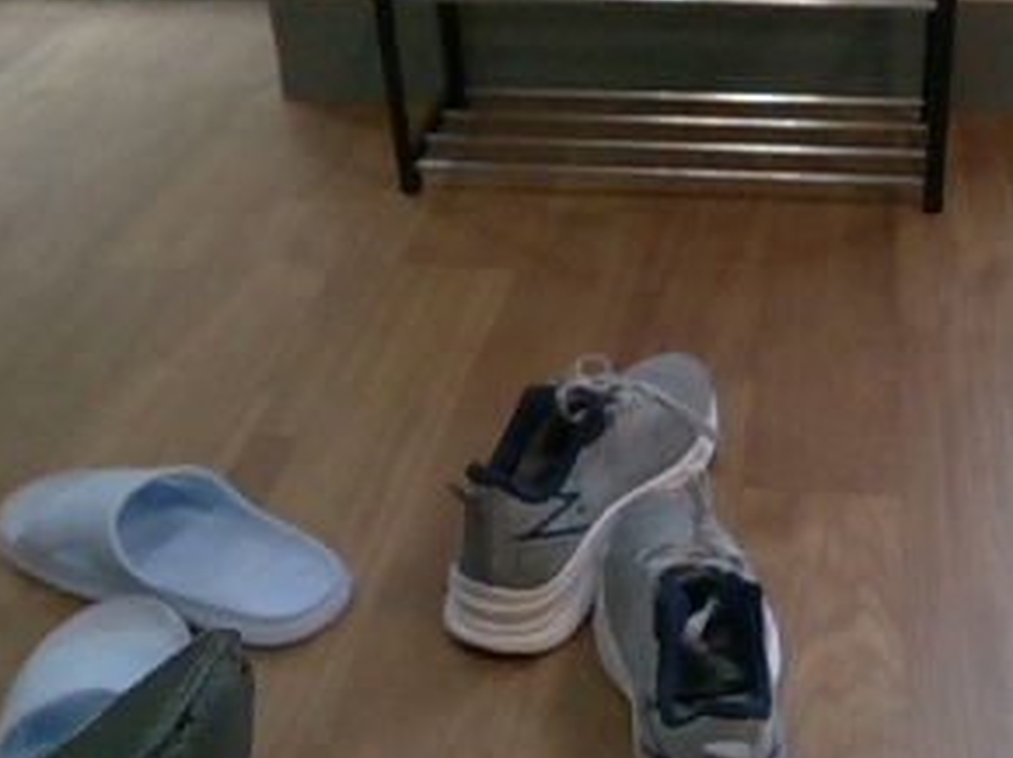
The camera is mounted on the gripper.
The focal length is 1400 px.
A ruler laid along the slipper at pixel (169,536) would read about twenty-three centimetres.
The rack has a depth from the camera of one hundred forty-seven centimetres.
